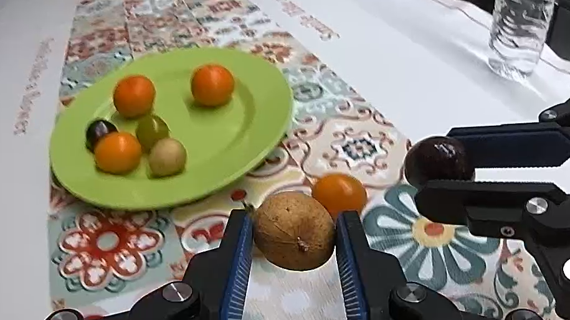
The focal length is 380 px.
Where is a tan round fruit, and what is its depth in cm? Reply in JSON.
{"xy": [292, 227], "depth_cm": 11.5}
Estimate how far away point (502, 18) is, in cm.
34.7
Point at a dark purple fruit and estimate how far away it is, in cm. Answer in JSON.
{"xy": [438, 157], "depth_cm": 13.8}
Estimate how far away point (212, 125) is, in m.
0.321
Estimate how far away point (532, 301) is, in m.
0.180
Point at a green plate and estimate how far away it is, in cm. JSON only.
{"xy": [227, 140], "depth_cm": 30.5}
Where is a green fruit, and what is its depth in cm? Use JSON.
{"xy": [150, 129], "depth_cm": 28.5}
